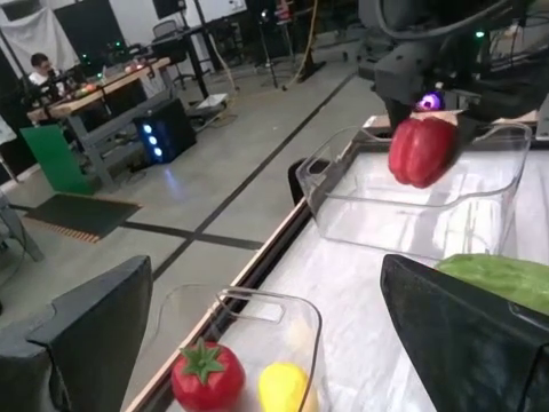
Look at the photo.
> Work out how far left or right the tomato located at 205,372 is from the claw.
Left 36 mm.
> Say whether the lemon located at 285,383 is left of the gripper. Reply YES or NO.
NO.
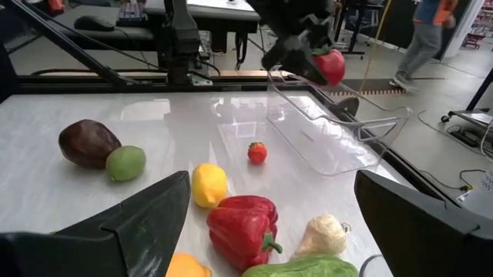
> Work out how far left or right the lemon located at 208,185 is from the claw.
Left 63 mm.
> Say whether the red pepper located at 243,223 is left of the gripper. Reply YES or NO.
YES.
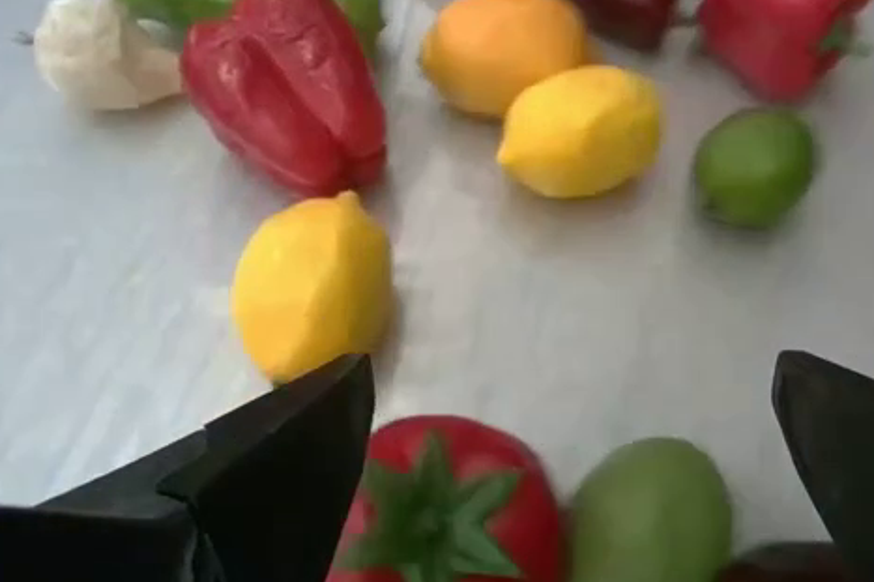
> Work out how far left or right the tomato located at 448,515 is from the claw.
Left 27 mm.
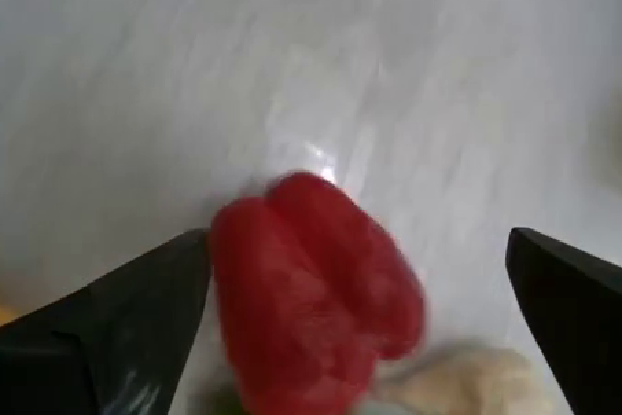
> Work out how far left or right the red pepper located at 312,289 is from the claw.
Left 12 mm.
